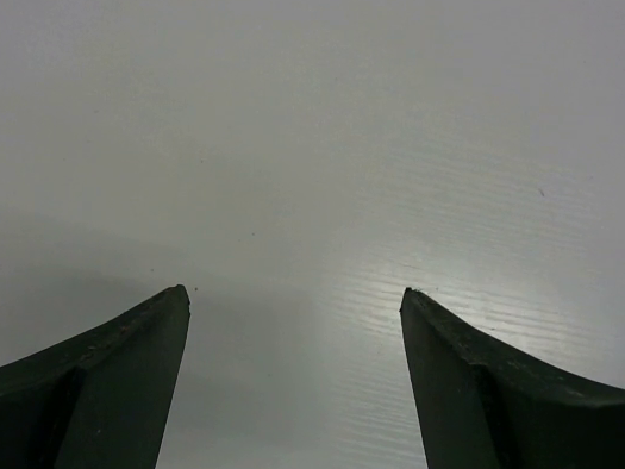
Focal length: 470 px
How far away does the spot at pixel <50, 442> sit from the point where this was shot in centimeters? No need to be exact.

About 7 cm.

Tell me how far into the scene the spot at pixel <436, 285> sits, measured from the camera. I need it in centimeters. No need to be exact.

25 cm, roughly.

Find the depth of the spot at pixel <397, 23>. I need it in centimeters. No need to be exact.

Roughly 27 cm from the viewpoint.

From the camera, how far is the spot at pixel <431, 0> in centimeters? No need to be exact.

28 cm, roughly.

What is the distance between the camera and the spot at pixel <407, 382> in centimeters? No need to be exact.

Somewhere near 25 cm.

